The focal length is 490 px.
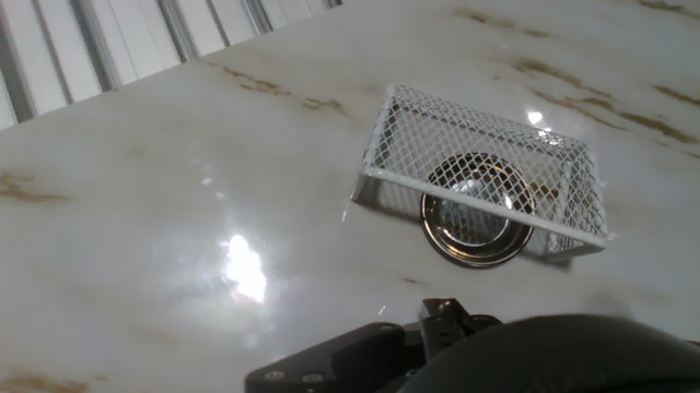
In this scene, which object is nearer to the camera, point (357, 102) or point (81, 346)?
point (81, 346)

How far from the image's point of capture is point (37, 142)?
0.262 meters

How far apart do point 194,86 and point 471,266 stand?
184mm

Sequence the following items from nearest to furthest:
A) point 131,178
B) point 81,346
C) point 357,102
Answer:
point 81,346, point 131,178, point 357,102

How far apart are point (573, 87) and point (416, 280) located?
0.153 m

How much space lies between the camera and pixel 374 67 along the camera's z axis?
0.291 m

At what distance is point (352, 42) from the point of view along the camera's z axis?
11.57 inches

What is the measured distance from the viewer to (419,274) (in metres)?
0.265

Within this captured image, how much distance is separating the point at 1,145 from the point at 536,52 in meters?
0.306

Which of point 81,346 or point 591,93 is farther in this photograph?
point 591,93

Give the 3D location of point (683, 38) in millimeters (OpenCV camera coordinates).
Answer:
(208, -102, 316)

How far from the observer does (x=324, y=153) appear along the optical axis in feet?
0.906

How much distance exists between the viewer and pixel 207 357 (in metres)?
0.245

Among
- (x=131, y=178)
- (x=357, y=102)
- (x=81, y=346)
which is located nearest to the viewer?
(x=81, y=346)

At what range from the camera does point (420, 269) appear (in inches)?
10.47

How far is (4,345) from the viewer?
237 millimetres

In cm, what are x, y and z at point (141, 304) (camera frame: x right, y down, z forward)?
(-10.8, 5.3, 24.8)

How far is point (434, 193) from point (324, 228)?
7.4 centimetres

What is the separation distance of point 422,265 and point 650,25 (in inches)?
8.51

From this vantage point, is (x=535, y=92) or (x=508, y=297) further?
(x=535, y=92)

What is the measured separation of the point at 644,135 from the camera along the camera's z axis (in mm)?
298

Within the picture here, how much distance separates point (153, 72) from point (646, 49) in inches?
11.75

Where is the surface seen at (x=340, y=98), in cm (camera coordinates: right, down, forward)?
(-0.9, -5.8, 28.5)
